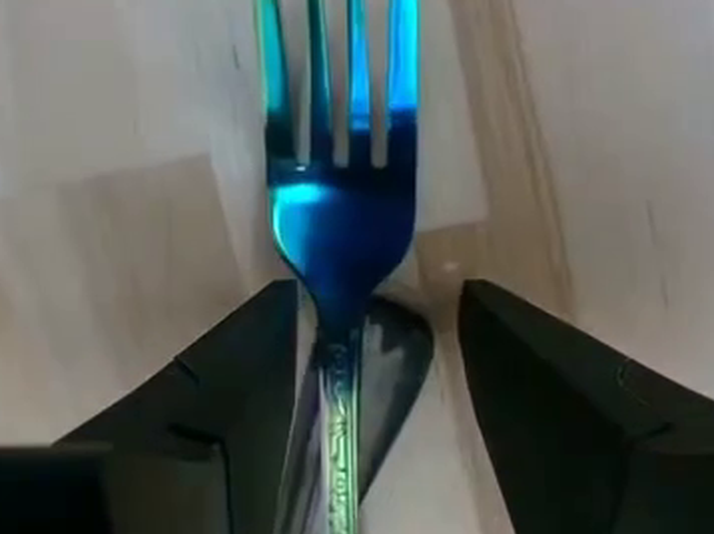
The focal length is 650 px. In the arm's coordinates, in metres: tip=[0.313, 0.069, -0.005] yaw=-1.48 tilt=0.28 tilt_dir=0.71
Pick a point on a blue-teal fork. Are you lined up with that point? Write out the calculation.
Blue-teal fork: at (346, 224)
Spot straight below the gripper: (398, 316)
Error right in the picture ≈ -0.009 m
Error up in the picture ≈ 0.016 m
Picture right, in the arm's axes = (cos(yaw), sin(yaw)) = (cos(-1.48), sin(-1.48)) = (0.091, -0.996)
Picture up, in the arm's axes = (-sin(yaw), cos(yaw)) = (0.996, 0.091)
Move = error right × picture right + error up × picture up = -0.009 × (0.091, -0.996) + 0.016 × (0.996, 0.091) = (0.015, 0.010) m
Target = tip + move = (0.313, 0.069) + (0.015, 0.010) = (0.328, 0.079) m
Length of the move = √(0.015² + 0.010²) = 0.018 m
Lined up (within 0.02 m)? 0.018 < 0.02, so yes
